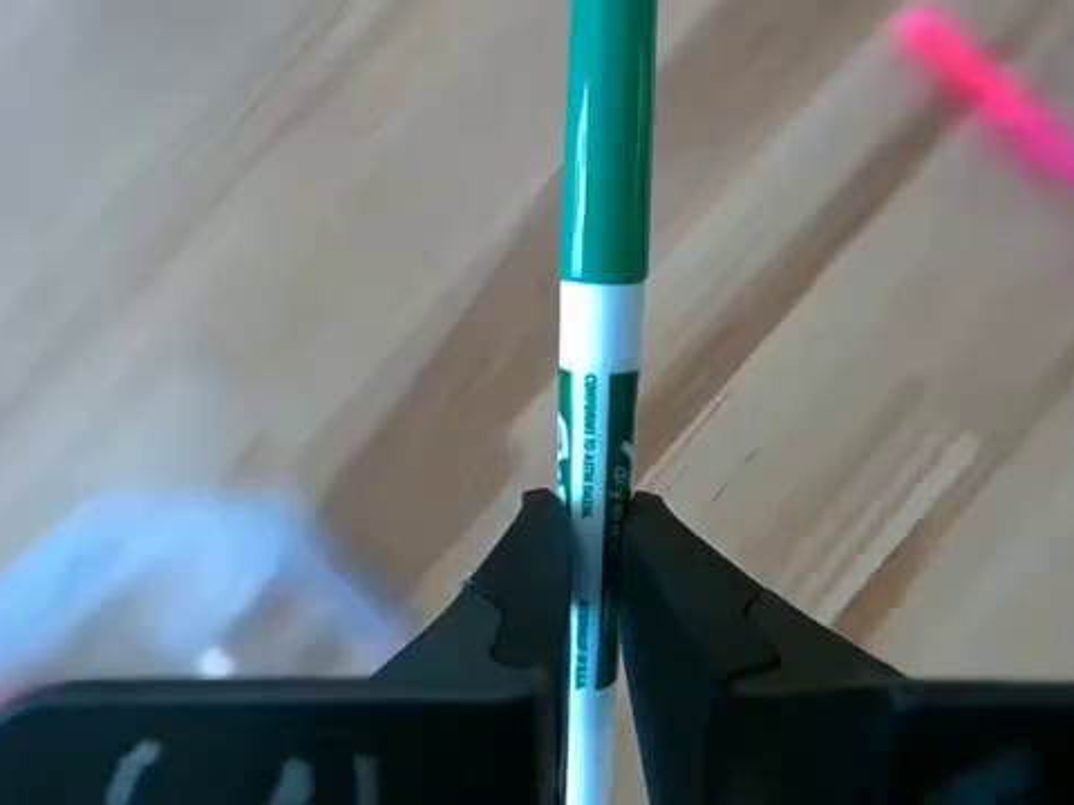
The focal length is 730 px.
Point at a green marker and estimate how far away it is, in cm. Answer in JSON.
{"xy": [591, 267], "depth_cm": 9.6}
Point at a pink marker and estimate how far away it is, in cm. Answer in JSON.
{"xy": [940, 45], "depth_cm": 24.1}
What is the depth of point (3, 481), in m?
0.207
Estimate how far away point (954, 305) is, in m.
0.251
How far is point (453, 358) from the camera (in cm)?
22.5
